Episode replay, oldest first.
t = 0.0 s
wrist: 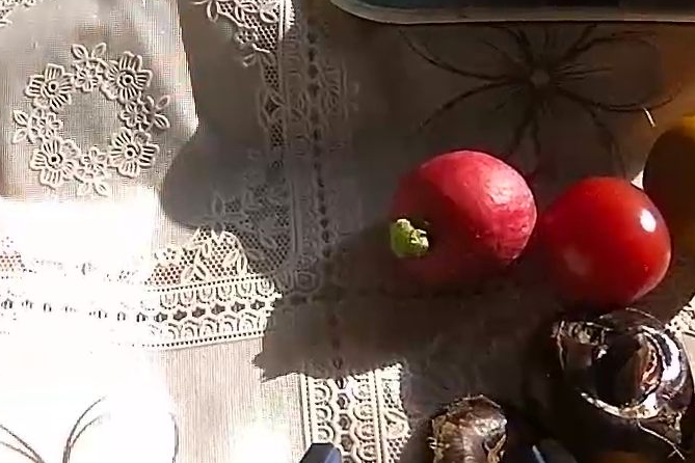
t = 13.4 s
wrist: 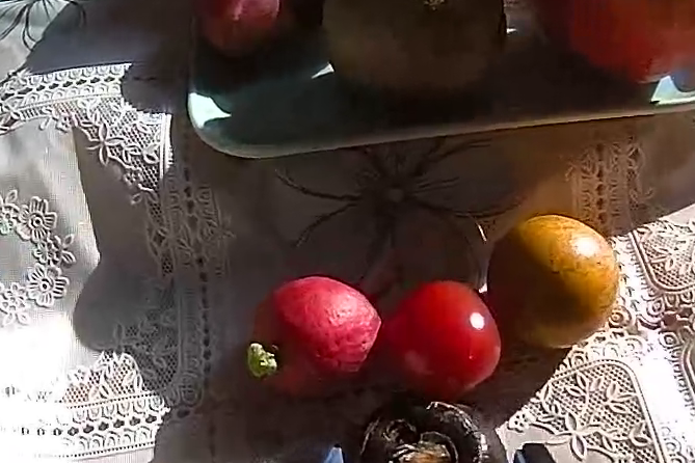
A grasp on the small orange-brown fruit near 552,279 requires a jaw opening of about 4 cm.
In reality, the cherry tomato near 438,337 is 3 cm wide.
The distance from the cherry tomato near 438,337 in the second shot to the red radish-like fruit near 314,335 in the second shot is 3 cm.
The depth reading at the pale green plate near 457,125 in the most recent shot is 24 cm.
